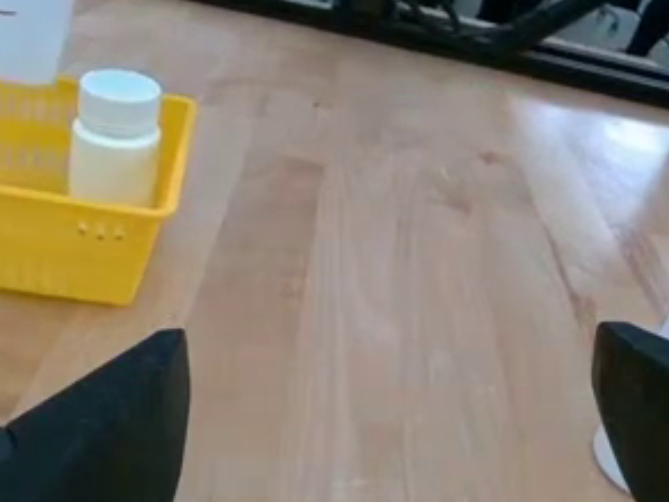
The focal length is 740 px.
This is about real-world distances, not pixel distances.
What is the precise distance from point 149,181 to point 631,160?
401 mm

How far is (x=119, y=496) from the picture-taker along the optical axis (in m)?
0.079

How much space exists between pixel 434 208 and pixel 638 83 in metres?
0.376

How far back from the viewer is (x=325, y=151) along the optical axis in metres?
0.475

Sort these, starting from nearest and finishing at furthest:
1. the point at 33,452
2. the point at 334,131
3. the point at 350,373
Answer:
the point at 33,452 → the point at 350,373 → the point at 334,131

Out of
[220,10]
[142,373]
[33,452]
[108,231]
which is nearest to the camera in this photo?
[33,452]

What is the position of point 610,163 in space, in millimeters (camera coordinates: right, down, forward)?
(210, -67, 565)

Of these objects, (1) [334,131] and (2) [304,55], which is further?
(2) [304,55]

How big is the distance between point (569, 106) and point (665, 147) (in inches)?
3.42

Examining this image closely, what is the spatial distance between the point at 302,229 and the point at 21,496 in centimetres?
33.3

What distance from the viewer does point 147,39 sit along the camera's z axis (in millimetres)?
572

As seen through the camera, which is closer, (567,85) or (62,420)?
(62,420)

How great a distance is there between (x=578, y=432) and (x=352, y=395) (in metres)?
0.095

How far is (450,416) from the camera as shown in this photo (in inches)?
11.78

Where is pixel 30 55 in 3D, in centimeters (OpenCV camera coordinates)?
(-12.4, -8.0, 29.6)

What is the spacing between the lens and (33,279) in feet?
0.971

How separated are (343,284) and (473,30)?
442 mm

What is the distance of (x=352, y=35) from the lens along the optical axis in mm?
692

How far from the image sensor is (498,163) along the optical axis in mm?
520

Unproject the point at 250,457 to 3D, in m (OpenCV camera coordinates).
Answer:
(-0.030, 0.072, 0.260)

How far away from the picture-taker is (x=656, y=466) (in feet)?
0.302

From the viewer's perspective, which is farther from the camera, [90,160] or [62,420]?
[90,160]

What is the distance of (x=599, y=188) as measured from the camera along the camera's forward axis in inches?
20.42
